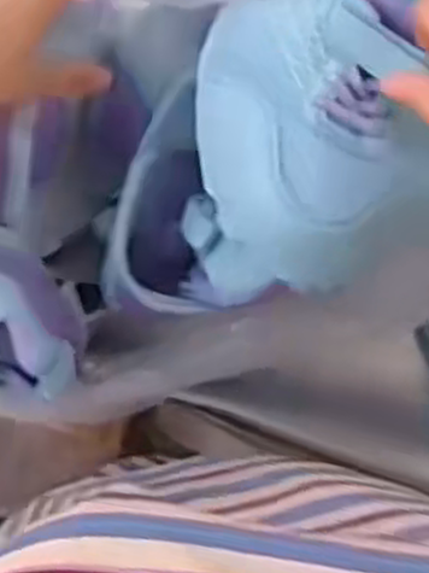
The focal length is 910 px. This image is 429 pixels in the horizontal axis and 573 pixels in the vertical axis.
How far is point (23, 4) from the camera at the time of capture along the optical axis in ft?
1.37

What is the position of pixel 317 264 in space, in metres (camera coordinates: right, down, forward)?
(0.051, -0.012, 0.472)

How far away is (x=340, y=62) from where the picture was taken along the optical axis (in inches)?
17.51

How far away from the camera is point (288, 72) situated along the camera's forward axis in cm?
44.3

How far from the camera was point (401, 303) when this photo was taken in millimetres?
553

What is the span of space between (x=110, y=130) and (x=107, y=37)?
5.8 centimetres

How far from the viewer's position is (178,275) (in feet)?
1.77

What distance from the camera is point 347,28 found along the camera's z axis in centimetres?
44.0

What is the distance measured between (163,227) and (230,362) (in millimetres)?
88

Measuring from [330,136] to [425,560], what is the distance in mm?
205

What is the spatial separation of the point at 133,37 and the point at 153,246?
0.13 meters

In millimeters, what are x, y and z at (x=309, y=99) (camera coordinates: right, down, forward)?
(46, -91, 442)

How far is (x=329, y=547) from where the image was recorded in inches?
11.99

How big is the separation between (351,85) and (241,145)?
0.06m

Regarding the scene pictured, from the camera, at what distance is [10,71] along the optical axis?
1.391 feet

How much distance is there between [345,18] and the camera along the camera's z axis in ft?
1.44

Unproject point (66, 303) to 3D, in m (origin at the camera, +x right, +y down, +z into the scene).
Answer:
(-0.083, 0.009, 0.517)
